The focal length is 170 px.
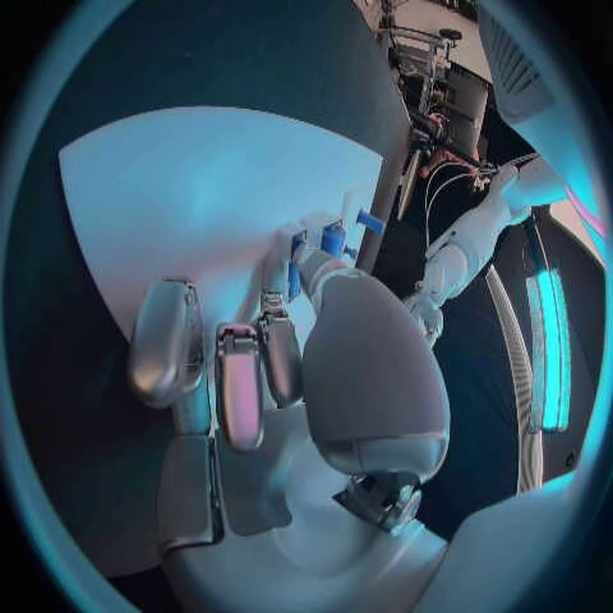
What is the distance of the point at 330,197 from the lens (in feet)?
0.551

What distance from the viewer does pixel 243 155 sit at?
76mm

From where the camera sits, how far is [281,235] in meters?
0.127

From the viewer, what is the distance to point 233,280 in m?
0.107

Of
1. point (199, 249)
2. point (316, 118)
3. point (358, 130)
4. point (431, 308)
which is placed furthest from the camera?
point (431, 308)

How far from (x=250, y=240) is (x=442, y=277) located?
0.362 m

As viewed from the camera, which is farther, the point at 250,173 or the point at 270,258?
the point at 270,258

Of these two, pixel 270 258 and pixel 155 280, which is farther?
pixel 270 258

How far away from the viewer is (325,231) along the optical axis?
0.144 meters

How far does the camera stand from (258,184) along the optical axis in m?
0.093

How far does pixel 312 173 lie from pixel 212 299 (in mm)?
111

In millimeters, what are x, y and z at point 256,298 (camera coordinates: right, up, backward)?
(-37, 5, -134)

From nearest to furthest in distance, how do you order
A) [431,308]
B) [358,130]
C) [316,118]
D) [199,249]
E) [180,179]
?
[180,179]
[199,249]
[316,118]
[358,130]
[431,308]

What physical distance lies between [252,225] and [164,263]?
56mm

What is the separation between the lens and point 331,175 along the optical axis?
0.152 m

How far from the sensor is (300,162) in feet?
0.370

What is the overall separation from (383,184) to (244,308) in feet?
1.314

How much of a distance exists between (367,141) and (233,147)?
0.210 meters

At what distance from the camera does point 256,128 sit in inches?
2.90

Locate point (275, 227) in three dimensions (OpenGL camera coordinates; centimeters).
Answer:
(-2.0, 4.6, -12.1)

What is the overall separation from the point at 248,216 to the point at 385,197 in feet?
1.519

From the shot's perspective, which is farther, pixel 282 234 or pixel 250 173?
pixel 282 234

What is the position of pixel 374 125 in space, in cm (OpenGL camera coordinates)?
(10.8, 21.5, -18.9)
